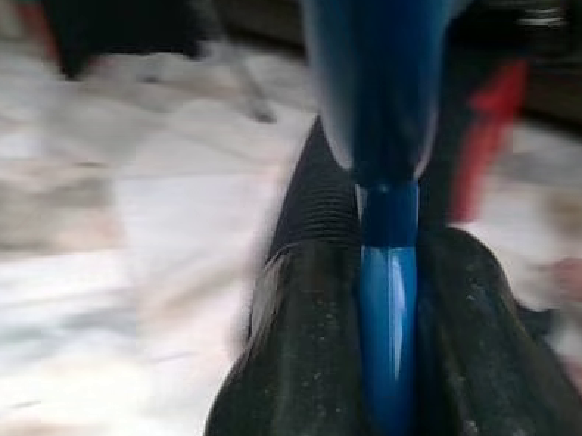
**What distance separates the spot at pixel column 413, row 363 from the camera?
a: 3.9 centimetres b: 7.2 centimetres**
b

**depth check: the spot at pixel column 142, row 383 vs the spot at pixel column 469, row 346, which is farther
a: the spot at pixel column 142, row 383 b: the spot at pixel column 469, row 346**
a

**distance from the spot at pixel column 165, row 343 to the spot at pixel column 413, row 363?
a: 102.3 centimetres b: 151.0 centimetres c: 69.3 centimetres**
a

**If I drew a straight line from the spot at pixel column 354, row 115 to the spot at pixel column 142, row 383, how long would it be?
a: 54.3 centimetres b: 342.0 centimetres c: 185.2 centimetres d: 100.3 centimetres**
d

